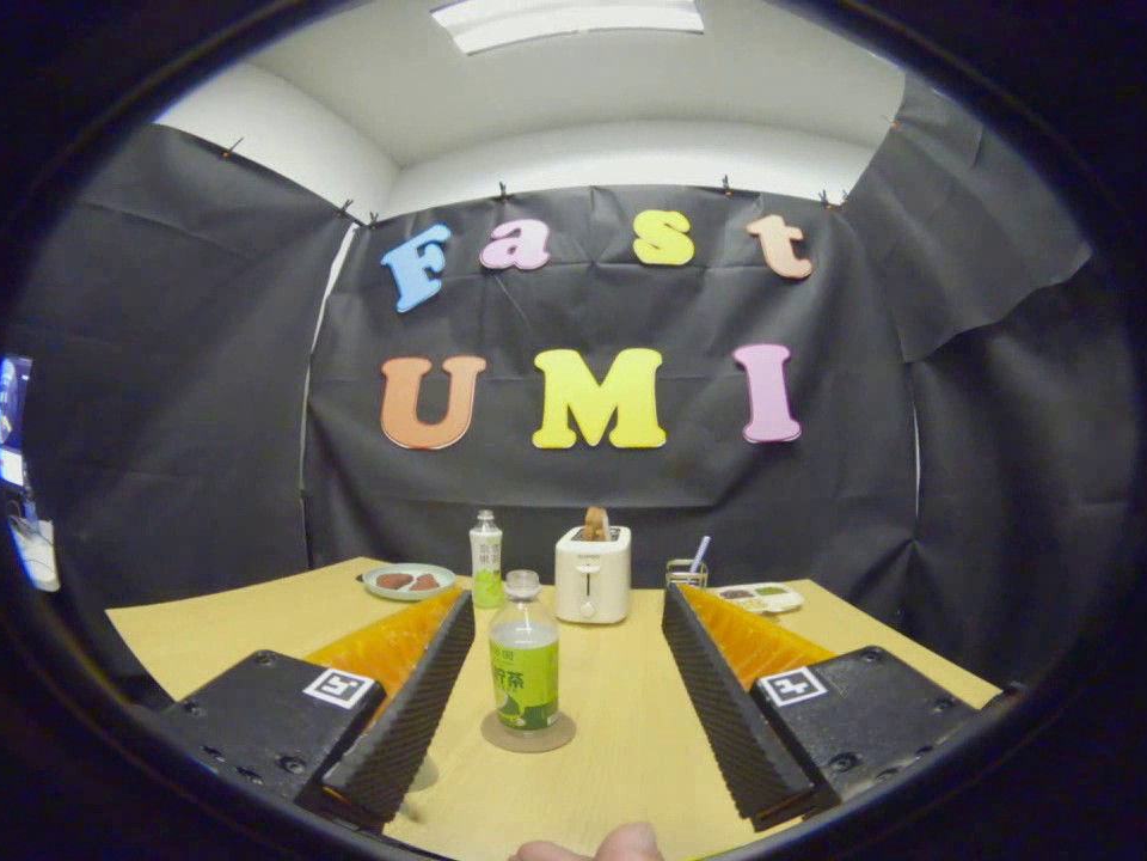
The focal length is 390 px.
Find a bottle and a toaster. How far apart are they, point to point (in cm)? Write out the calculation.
Bottle: at (526, 655), depth ≈ 27.1 cm
Toaster: at (592, 575), depth ≈ 58.7 cm
Difference in the image plane ≈ 8.4 cm
Depth difference = 58.7 − 27.1 = 31.6 cm
Total distance = √(difference in the image plane² + depth difference²) = √(8.4² + 31.6²) = 32.7 cm
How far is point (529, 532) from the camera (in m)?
0.905
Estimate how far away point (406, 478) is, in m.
0.972
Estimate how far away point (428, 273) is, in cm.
108.8
